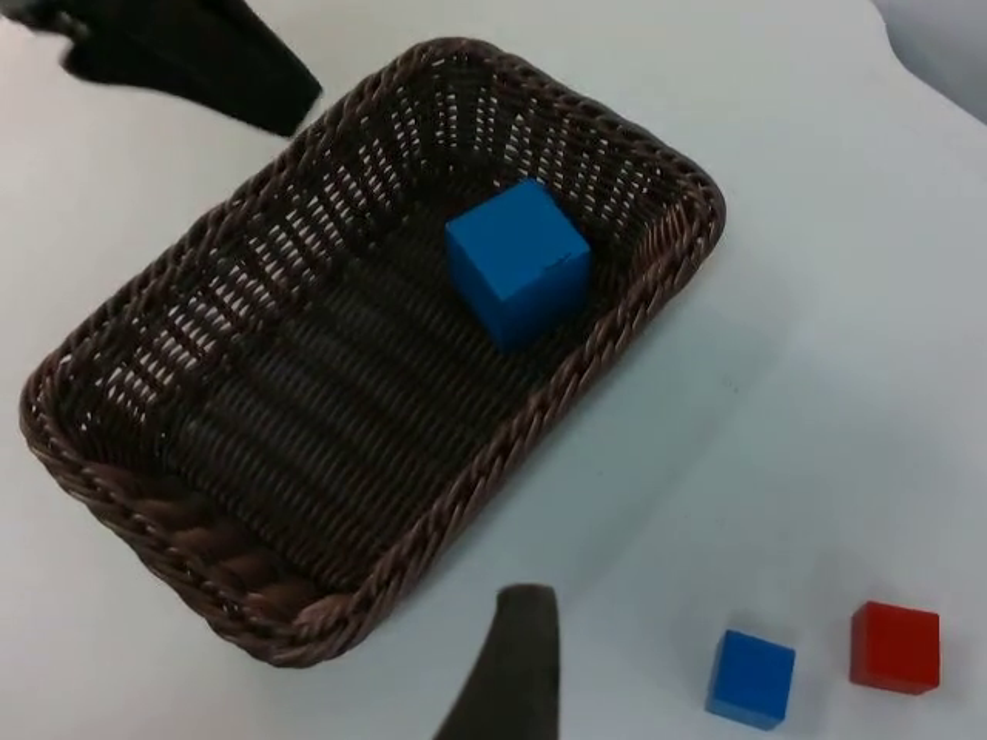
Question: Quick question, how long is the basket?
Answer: 11.6 inches

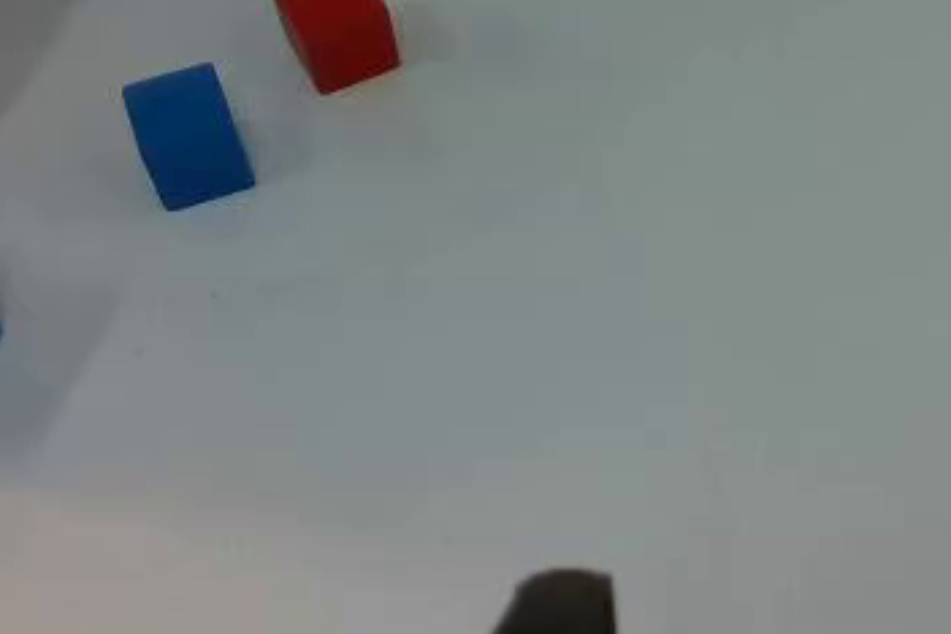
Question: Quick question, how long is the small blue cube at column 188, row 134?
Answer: 1.7 inches

